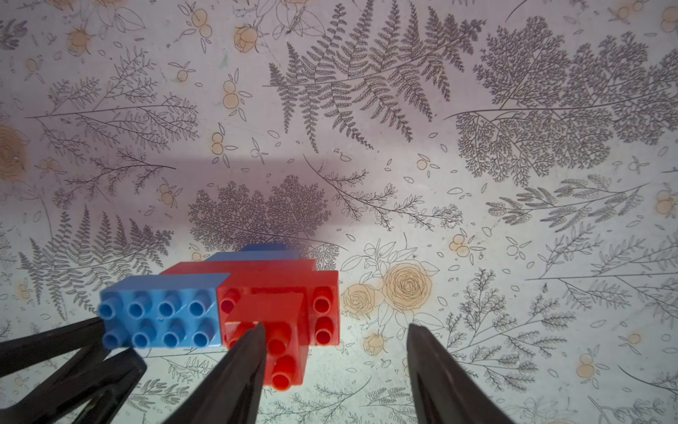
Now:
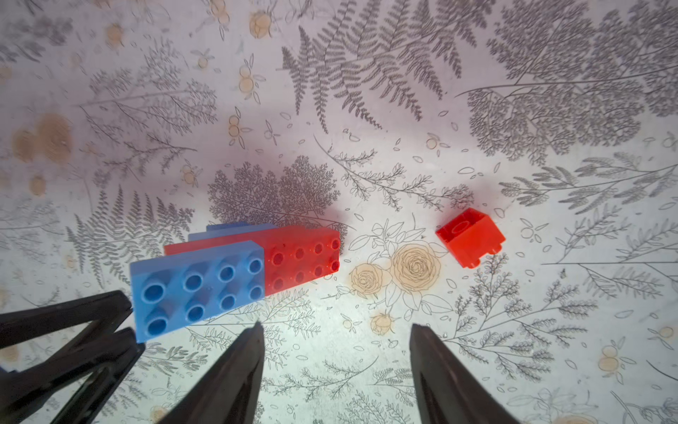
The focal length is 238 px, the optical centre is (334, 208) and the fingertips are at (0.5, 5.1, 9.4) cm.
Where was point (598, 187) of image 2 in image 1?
[574, 206]
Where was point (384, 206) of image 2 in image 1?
[375, 226]
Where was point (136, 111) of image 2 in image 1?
[104, 125]
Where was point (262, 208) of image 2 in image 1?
[249, 229]
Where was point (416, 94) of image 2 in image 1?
[407, 115]
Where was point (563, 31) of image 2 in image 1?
[542, 60]
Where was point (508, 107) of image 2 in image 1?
[494, 131]
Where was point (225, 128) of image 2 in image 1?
[207, 145]
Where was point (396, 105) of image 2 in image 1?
[386, 126]
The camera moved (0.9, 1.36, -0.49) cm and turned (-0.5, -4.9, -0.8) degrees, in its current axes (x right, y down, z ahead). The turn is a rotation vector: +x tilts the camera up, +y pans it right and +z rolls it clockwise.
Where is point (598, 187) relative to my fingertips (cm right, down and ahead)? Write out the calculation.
Same point in image 1: (574, 206)
Lens distortion: small
Without the rotation = (574, 206) rotated by (0.5, 4.9, 0.8) degrees = (619, 207)
Disparity in x = 619 - 598 = 21 px
Pixels from centre = 619 - 334 = 285 px
Depth = (focal length * move right - pixels from centre * move ahead) / disparity = (238 * 0.9 - 285 * (-0.49)) / 21 = (214.2 - (-139.65)) / 21 = 353.85 / 21 = 16.9 cm
Right of the camera = (x - centre x) * depth / focal length = (598 - 334) * 16.9 / 238 = 18.7 cm
Down from the camera = (y - centre y) * depth / focal length = (187 - 208) * 16.9 / 238 = -1.5 cm
Offset = (right, down, depth) - fingertips = (18.7, -1.5, 16.9) - (0.5, 5.1, 9.4) = (18.2, -6.6, 7.5) cm
Between the fingers? no
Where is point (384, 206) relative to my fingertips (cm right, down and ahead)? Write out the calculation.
Same point in image 1: (375, 226)
Lens distortion: small, but non-square pixels can throw off triangulation
Estimated depth: about 19.0 cm
Right of the camera = (x - centre x) * depth / focal length = (384 - 334) * 19.0 / 238 = 4.0 cm
Down from the camera = (y - centre y) * depth / focal length = (206 - 208) * 19.0 / 238 = -0.2 cm
Offset = (right, down, depth) - fingertips = (4.0, -0.2, 19.0) - (0.5, 5.1, 9.4) = (3.5, -5.3, 9.6) cm
Between the fingers? no
